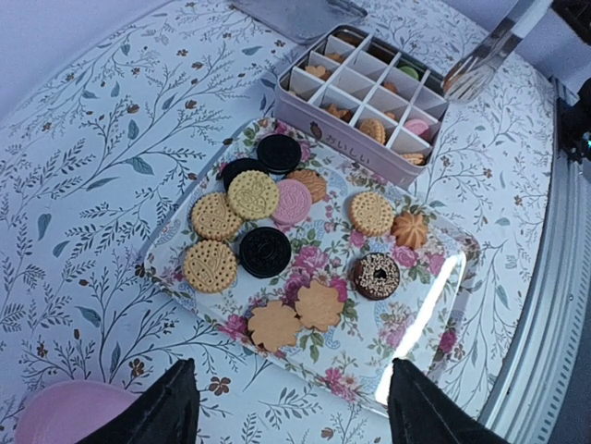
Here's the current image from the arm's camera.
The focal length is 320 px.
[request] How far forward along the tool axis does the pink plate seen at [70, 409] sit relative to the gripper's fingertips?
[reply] Looks like 4.0 cm.
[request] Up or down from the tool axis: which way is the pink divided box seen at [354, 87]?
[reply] Move up.
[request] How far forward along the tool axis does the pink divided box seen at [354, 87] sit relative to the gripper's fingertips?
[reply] Looks like 31.8 cm.
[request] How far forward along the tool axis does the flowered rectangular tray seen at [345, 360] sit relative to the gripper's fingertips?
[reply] Looks like 11.8 cm.
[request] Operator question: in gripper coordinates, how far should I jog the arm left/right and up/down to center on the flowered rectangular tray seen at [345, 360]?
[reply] You'd move 4.7 cm right and 13.9 cm down.
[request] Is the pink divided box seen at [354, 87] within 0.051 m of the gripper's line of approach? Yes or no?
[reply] no
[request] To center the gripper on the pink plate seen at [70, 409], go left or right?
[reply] Left for the pink plate seen at [70, 409].
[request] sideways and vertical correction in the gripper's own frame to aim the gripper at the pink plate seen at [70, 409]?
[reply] Move 19.7 cm left and 15.0 cm down.
